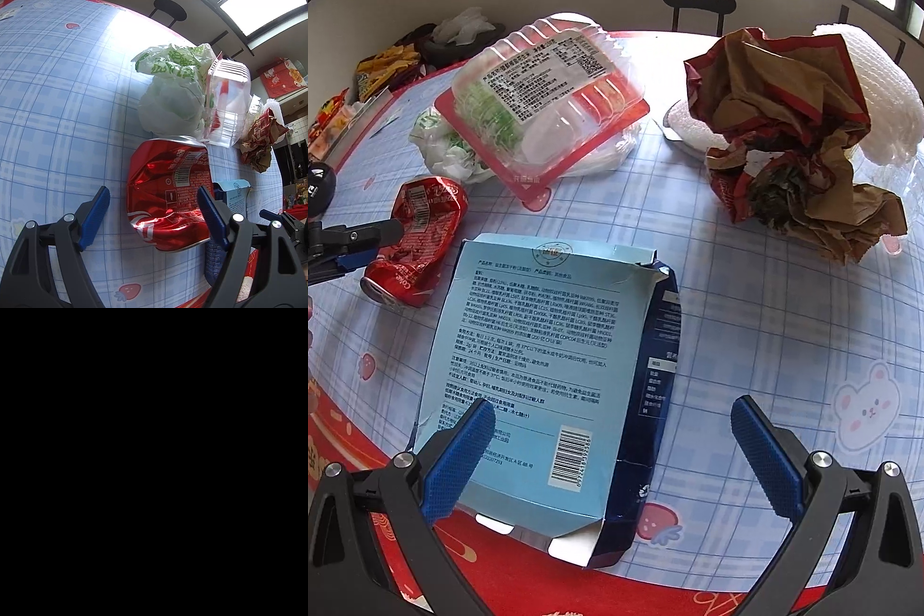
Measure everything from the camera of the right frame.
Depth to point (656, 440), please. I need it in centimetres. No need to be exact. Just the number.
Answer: 13
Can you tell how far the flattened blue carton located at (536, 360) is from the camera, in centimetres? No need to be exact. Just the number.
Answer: 14
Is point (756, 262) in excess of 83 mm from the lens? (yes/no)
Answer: Yes
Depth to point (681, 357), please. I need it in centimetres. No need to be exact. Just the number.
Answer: 16
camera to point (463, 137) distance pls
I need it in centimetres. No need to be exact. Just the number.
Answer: 17
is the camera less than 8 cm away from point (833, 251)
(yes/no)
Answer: No
